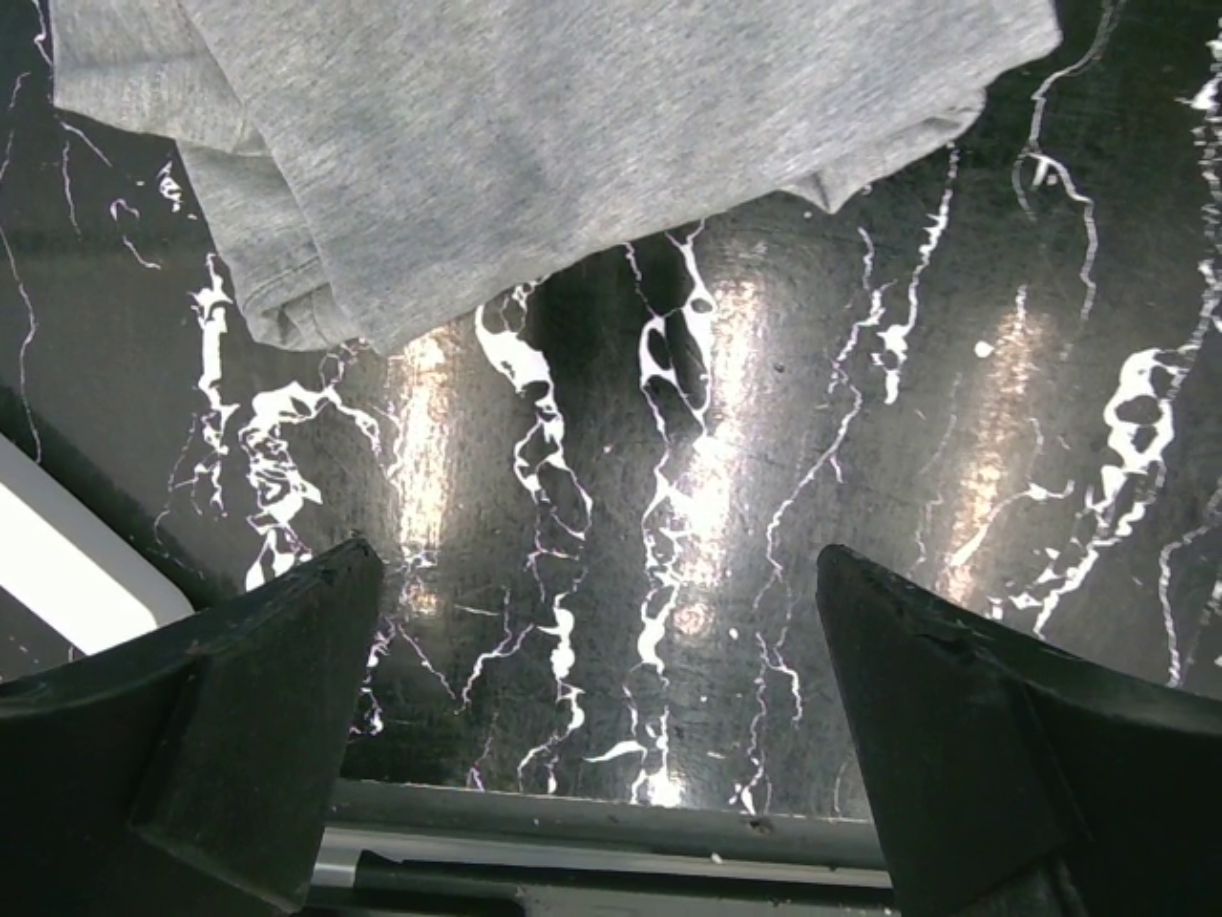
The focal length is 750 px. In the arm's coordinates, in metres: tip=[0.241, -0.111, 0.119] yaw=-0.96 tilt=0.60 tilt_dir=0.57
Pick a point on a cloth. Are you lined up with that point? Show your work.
Cloth: at (401, 161)
Where the gripper would land, going straight down: (598, 435)
Gap right in the image ≈ -0.056 m
Gap up in the image ≈ 0.084 m
Image right, in the arm's axes = (cos(yaw), sin(yaw)) = (cos(-0.96), sin(-0.96)) = (0.574, -0.819)
Image up, in the arm's axes = (-sin(yaw), cos(yaw)) = (0.819, 0.574)
Move = gap right · image right + gap up · image up = -0.056 · (0.574, -0.819) + 0.084 · (0.819, 0.574) = (0.037, 0.094) m
Target = tip + move = (0.241, -0.111) + (0.037, 0.094) = (0.278, -0.017) m
Distance to move = √(0.037² + 0.094²) = 0.101 m
Lined up (within 0.02 m)? 0.101 ≥ 0.02, so no
